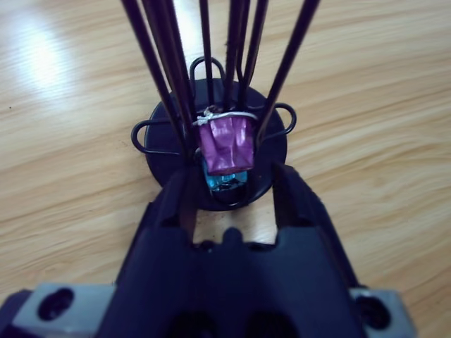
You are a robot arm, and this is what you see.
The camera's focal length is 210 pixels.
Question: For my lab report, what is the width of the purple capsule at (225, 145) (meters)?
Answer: 0.026 m.

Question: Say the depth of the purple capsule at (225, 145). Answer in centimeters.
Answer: 9.7 cm.

